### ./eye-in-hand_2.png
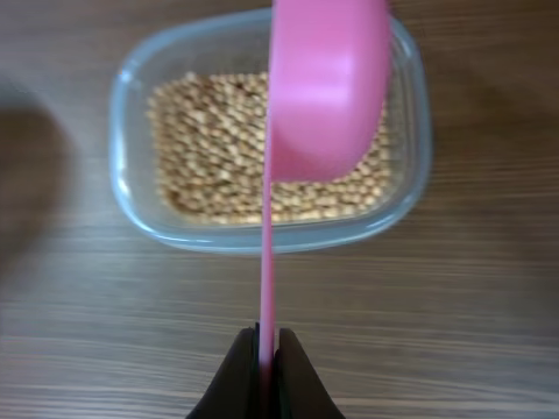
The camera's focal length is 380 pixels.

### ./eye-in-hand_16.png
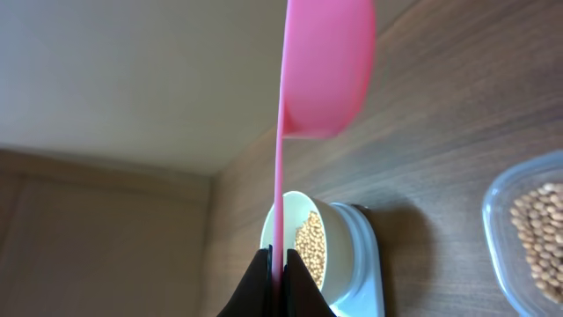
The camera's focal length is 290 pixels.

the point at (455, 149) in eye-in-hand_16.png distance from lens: 32 cm
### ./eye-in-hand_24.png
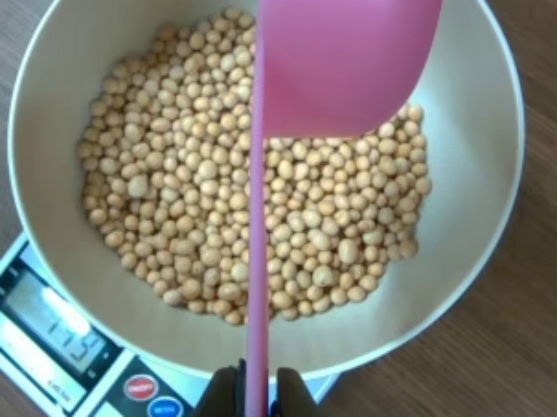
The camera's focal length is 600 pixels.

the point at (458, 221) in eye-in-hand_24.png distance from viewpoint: 21 cm
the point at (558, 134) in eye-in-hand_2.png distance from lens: 23 cm
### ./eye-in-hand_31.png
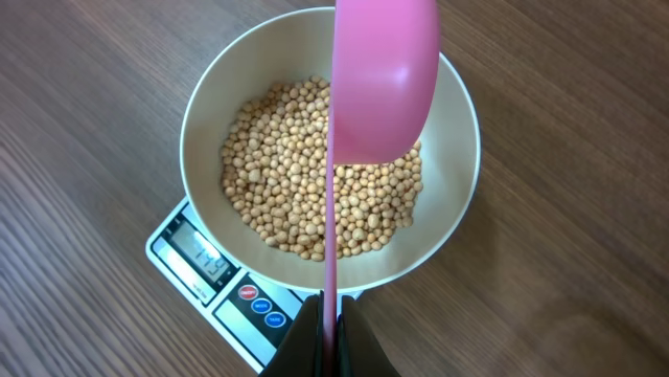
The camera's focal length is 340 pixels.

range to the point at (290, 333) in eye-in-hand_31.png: 7 cm
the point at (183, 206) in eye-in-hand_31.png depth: 27 cm
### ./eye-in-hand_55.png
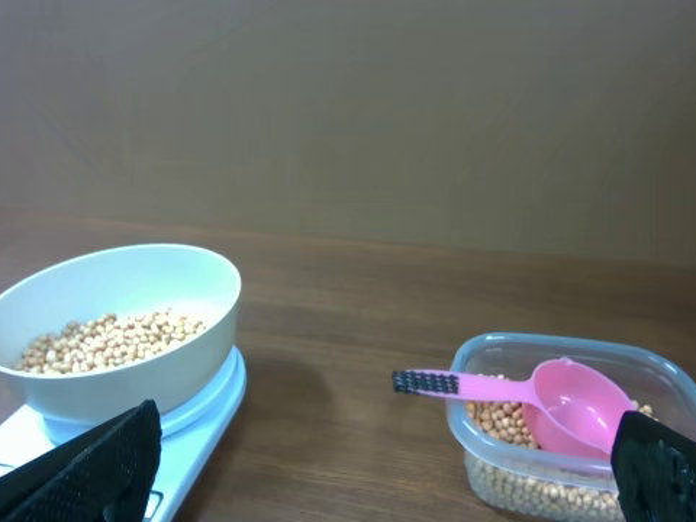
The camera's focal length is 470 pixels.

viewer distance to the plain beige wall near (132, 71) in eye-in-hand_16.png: 57 cm
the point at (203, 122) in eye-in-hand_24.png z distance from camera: 24 cm
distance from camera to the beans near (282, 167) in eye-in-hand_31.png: 23 cm
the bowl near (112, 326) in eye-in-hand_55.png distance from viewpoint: 40 cm
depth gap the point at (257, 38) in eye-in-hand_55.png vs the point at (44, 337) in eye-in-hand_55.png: 20 cm
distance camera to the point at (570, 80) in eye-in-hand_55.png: 51 cm
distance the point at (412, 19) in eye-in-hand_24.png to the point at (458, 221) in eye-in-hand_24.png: 11 cm
